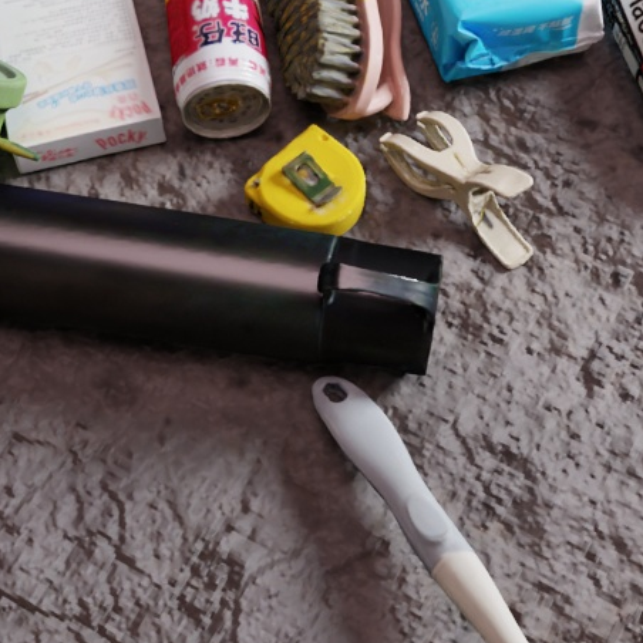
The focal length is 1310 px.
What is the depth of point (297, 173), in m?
0.673
